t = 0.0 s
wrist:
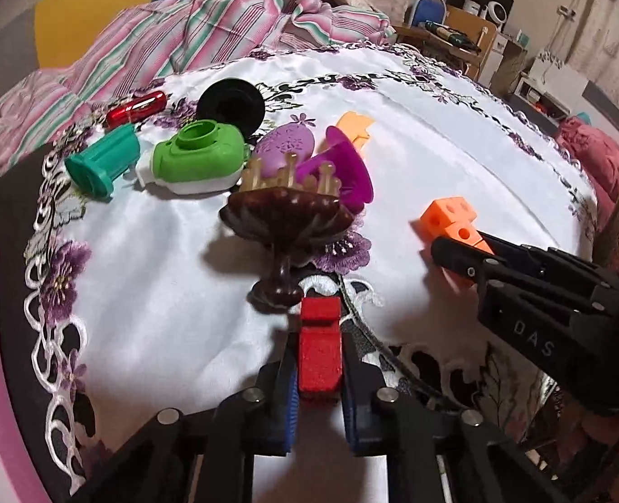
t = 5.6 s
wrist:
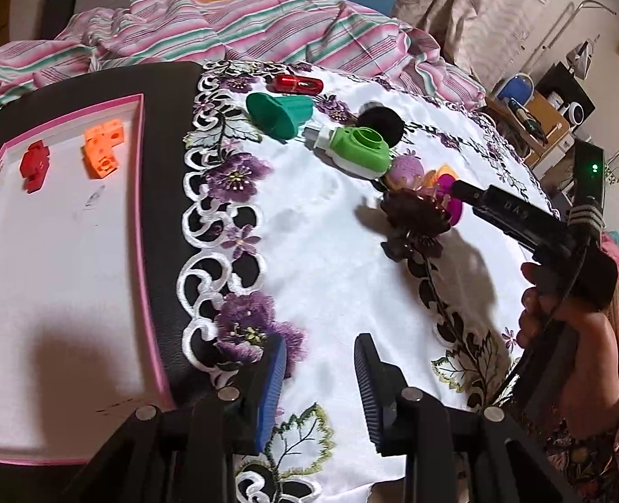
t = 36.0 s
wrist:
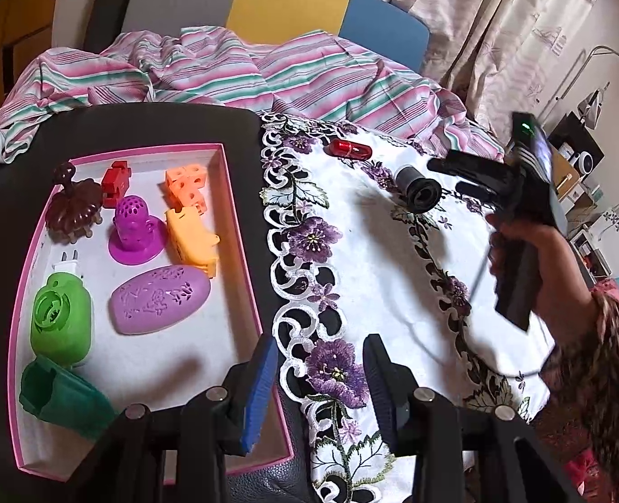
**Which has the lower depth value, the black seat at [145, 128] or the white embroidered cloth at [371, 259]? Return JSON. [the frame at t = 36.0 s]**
{"answer": "white embroidered cloth"}

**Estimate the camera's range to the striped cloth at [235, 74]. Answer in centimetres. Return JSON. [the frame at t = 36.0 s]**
{"answer_cm": 53.7}

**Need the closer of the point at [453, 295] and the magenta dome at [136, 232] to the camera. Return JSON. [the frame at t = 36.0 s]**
{"answer": "magenta dome at [136, 232]"}

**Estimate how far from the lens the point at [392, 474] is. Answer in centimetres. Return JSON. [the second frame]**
{"answer_cm": 13.8}

